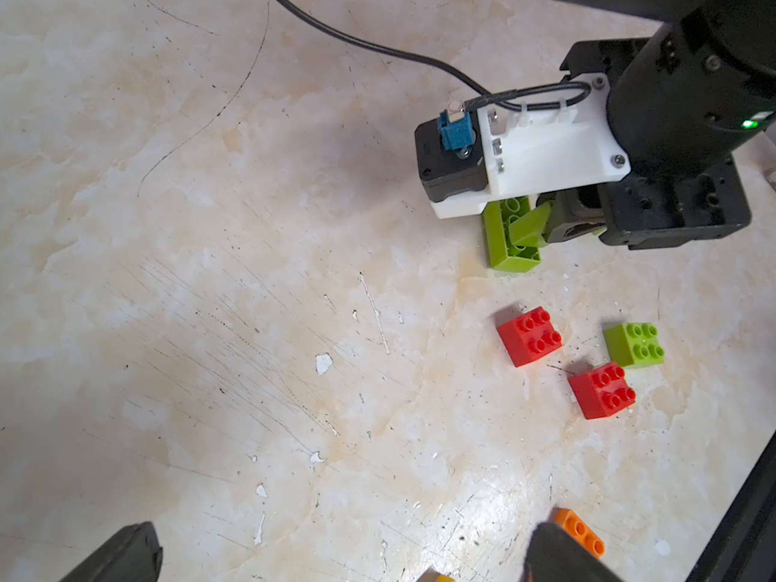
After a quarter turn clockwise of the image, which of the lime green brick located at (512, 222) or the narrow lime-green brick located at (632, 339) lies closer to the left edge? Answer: the narrow lime-green brick
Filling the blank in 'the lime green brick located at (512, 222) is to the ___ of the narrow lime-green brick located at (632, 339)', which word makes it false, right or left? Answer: right
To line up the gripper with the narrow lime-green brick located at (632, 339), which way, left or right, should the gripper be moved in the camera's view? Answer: right
